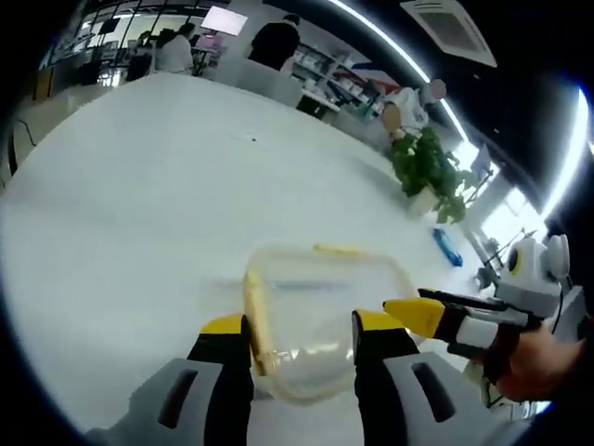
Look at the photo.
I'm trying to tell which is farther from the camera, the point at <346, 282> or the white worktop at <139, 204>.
The point at <346, 282>
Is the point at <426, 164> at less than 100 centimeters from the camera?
Yes
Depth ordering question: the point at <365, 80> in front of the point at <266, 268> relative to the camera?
No
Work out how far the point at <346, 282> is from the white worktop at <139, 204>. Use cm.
26.7 centimeters
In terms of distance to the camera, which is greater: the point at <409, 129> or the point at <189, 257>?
The point at <409, 129>
